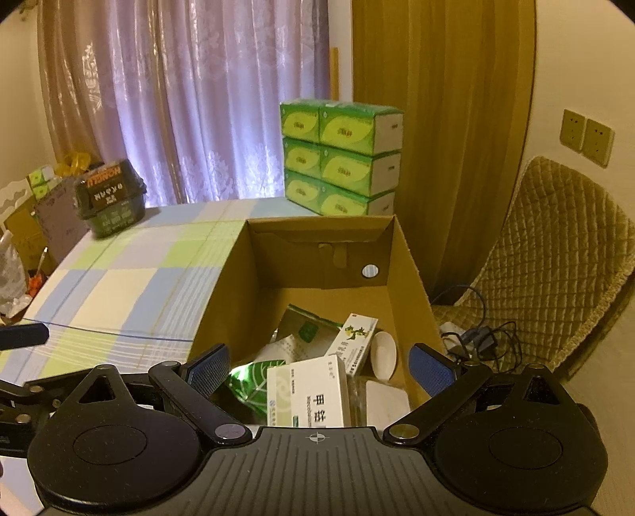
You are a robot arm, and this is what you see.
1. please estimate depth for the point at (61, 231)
The camera depth at the point at (61, 231) is 99.8 cm.
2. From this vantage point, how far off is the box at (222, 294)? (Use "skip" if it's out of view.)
The box at (222, 294) is at a depth of 31.4 cm.
